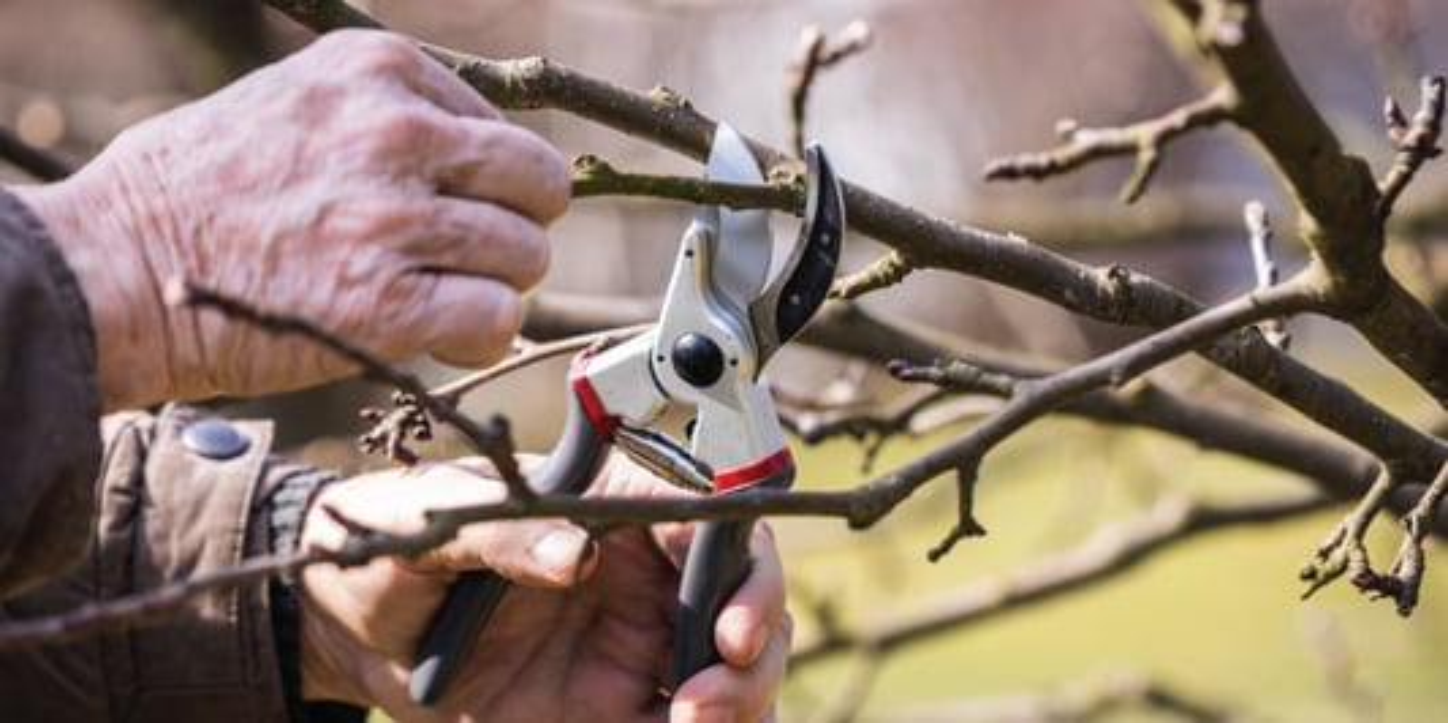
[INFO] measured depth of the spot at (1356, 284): 86.6cm
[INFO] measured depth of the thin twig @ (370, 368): 76.0cm
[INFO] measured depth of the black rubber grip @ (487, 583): 103.6cm
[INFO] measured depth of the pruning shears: 95.3cm
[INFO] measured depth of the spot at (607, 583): 108.7cm
